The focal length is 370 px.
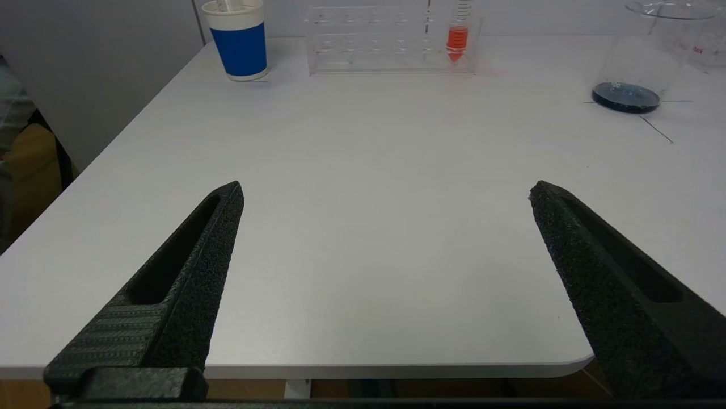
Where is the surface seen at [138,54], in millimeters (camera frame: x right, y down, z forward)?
(-442, -294, 724)

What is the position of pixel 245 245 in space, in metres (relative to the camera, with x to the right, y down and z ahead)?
(-0.088, 0.033, 0.283)

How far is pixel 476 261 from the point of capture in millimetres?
267

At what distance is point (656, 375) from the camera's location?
6.8 centimetres

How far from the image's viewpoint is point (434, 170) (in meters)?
0.352

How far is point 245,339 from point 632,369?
0.201 metres

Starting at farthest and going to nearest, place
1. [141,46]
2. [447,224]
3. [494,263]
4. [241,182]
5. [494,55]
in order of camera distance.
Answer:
[141,46] → [494,55] → [241,182] → [447,224] → [494,263]

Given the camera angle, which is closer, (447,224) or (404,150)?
(447,224)

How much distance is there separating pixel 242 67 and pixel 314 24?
12.9cm

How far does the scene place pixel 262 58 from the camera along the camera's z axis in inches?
20.18

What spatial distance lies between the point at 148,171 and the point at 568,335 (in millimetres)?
377

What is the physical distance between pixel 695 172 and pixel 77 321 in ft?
1.720

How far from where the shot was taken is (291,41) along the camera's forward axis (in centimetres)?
65.7

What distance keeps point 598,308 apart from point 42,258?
0.353 metres

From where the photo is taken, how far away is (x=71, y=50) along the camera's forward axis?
2.369 ft

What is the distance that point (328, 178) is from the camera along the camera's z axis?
1.130 ft

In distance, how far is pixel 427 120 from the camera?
425mm

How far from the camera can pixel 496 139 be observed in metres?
0.393

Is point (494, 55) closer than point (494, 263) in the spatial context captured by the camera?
No

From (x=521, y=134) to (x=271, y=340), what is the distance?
333 millimetres

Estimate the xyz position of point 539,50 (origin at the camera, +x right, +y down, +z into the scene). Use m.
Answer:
(0.297, -0.249, 0.600)

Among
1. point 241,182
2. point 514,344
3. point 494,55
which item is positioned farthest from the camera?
point 494,55
